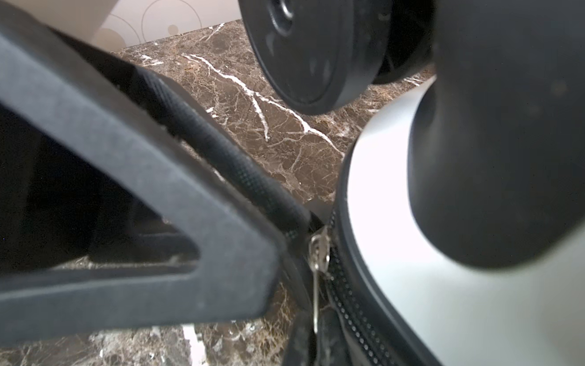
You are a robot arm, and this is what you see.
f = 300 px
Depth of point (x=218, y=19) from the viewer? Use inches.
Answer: It's about 22.8 inches away.
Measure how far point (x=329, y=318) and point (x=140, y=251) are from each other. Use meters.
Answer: Close to 0.067 meters.
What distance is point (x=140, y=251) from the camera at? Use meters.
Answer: Somewhere near 0.109 meters.
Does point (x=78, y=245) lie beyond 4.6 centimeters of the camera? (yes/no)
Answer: Yes
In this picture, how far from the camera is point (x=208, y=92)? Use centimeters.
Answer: Depth: 38.0 centimeters.
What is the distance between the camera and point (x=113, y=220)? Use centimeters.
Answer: The camera is 11.2 centimeters from point (x=113, y=220).
